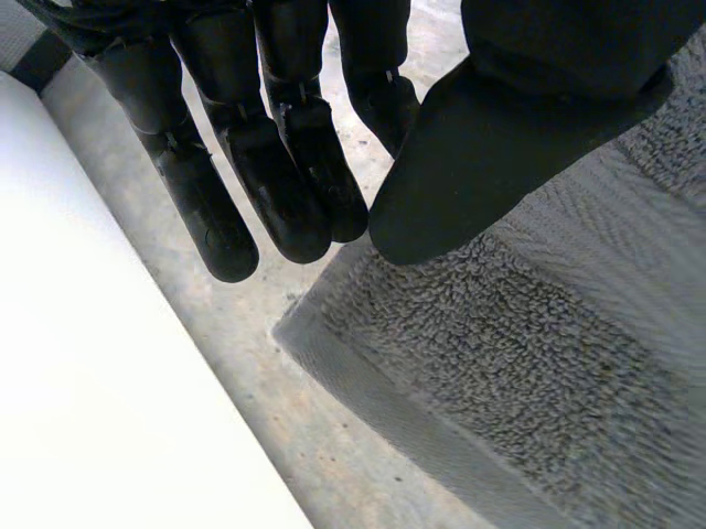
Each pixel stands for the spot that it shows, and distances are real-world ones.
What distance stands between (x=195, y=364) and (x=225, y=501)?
0.690 feet

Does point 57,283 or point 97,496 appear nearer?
point 97,496

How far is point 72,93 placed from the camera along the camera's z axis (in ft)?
2.909

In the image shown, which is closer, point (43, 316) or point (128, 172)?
point (43, 316)

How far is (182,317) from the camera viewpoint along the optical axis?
2.251 feet

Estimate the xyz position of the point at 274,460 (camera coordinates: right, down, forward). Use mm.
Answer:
(-109, 263, 589)

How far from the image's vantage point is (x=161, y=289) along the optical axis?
70.9 centimetres

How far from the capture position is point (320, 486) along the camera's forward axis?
1.831ft

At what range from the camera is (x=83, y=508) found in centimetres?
36.0

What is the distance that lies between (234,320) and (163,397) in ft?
0.531

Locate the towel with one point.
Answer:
(530, 375)

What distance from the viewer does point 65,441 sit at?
0.389 metres

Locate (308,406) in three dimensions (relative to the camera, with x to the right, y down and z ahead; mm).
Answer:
(-62, 188, 588)

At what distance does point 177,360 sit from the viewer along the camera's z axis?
599mm

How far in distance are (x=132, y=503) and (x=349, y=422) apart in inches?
10.21

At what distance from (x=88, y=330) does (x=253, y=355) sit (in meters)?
0.215

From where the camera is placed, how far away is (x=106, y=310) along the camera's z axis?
1.848ft

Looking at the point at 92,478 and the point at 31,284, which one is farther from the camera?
the point at 31,284
